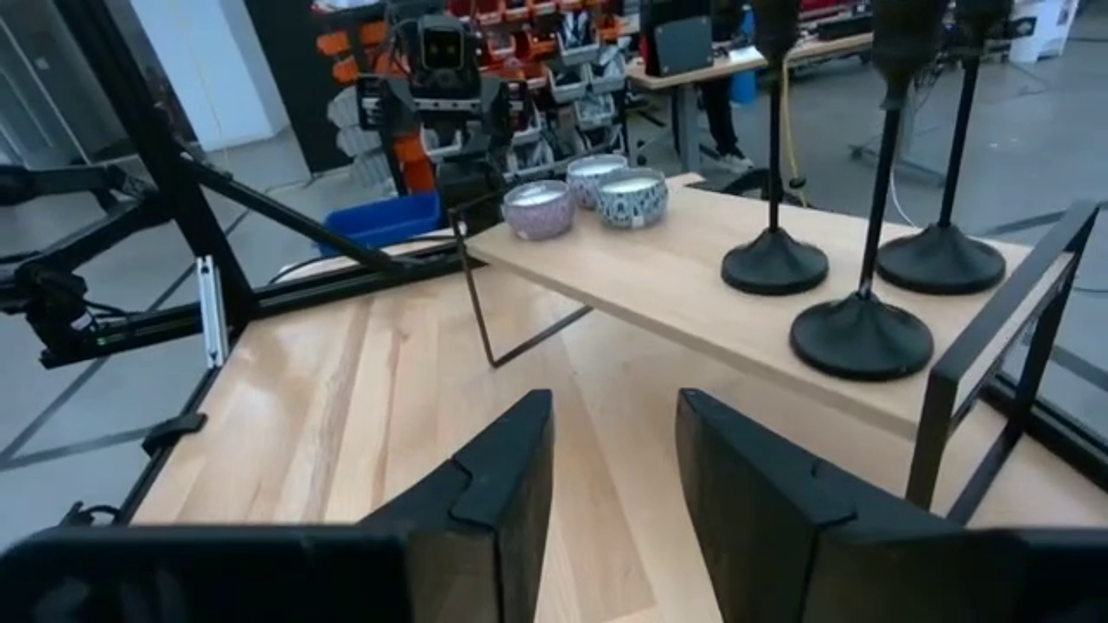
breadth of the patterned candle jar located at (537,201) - 58mm
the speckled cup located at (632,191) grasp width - 57mm
